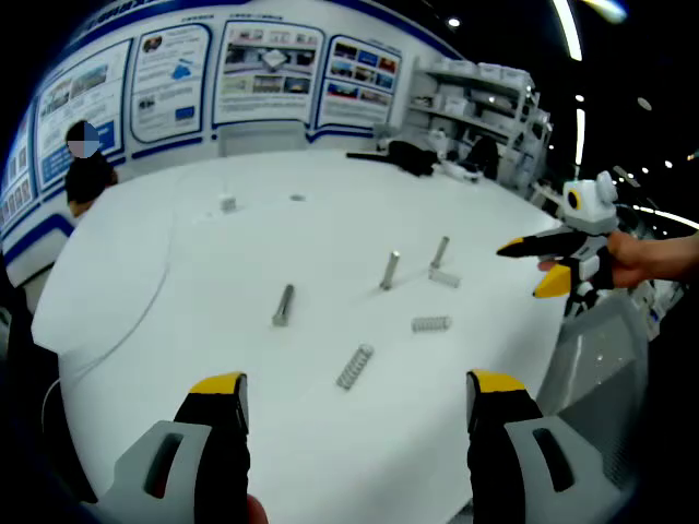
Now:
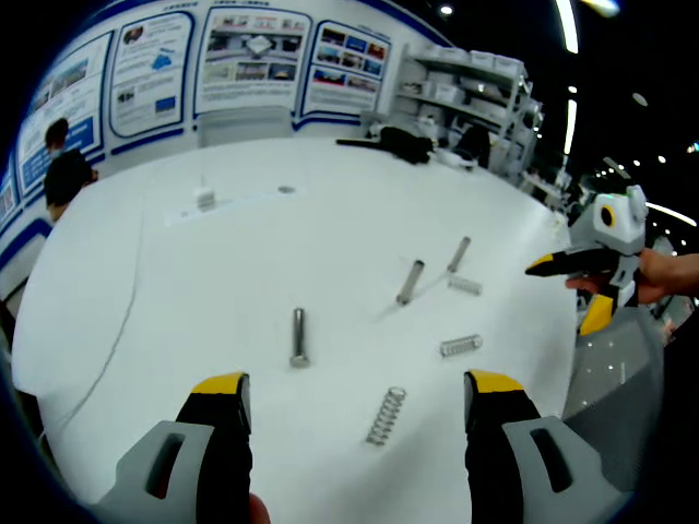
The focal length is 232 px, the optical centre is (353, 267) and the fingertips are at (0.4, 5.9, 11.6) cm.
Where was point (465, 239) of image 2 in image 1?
[445, 238]
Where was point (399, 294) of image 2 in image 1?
[382, 281]
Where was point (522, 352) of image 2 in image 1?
[492, 335]
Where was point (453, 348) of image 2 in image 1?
[424, 325]
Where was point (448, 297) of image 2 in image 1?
[427, 287]
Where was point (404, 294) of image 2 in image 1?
[386, 281]
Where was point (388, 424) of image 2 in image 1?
[355, 373]
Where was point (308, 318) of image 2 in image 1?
[296, 292]
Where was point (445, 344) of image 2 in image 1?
[416, 320]
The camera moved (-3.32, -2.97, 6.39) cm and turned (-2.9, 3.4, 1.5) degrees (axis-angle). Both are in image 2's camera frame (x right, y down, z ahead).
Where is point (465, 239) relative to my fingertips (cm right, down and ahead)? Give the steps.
Match in image 1: (445, 238)
Lens distortion: too large to triangulate
Depth by eye ≈ 29.6 cm
Right of the camera ≈ 15.7 cm
Down from the camera ≈ -3.8 cm
Offset = (right, down, depth) - fingertips = (15.7, -3.8, 29.6) - (0.4, 5.9, 11.6) = (15.3, -9.7, 18.0) cm
Is that point where the fingertips would close? no
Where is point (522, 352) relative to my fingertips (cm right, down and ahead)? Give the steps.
Match in image 1: (492, 335)
Lens distortion: too large to triangulate
Depth by eye ≈ 22.8 cm
Right of the camera ≈ 22.0 cm
Down from the camera ≈ 11.1 cm
Offset = (right, down, depth) - fingertips = (22.0, 11.1, 22.8) - (0.4, 5.9, 11.6) = (21.6, 5.2, 11.2) cm
Is that point where the fingertips would close? no
